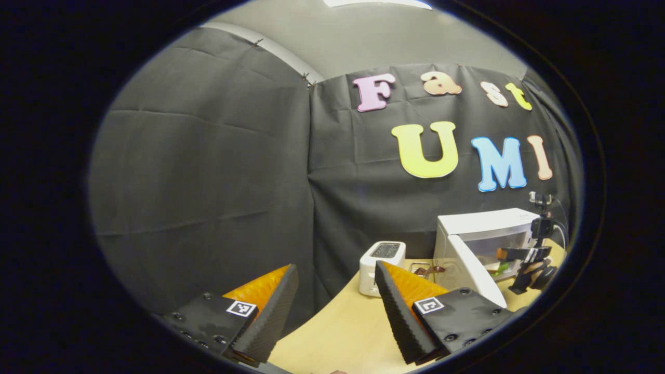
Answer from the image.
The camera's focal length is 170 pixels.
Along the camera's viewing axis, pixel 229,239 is 53 cm out.
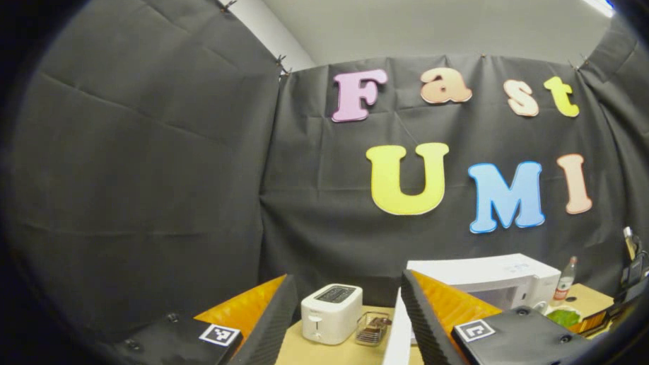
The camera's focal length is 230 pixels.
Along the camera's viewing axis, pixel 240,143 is 98 cm out.
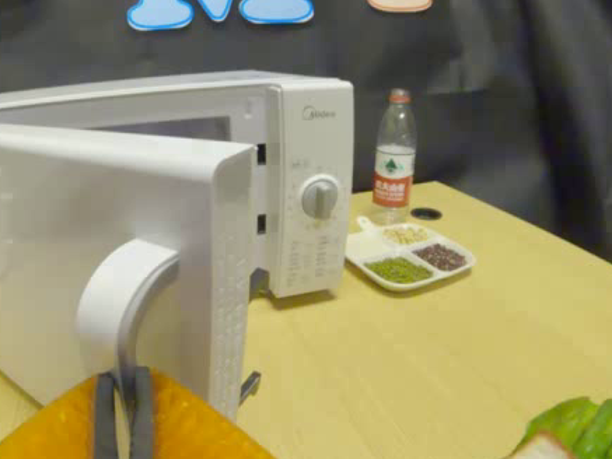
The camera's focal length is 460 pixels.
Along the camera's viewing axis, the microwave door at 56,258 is 18 cm out.
